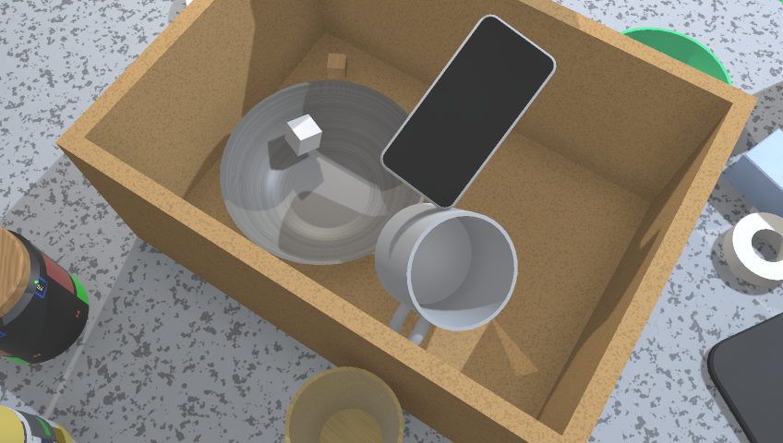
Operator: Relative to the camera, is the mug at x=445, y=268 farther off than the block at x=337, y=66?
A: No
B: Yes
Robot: A
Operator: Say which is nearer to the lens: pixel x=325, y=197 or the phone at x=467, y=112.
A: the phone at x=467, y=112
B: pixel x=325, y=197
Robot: A
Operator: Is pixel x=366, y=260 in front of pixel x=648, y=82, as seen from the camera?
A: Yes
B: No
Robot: B
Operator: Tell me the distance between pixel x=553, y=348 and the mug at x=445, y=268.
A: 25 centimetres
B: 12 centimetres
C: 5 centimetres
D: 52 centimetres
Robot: B
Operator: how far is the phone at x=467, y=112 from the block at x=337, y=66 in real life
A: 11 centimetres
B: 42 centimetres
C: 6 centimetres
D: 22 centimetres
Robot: D
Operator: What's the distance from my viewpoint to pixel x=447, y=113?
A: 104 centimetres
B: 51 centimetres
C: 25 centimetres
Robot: B
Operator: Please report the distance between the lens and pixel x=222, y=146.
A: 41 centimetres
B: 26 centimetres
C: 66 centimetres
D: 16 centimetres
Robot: C
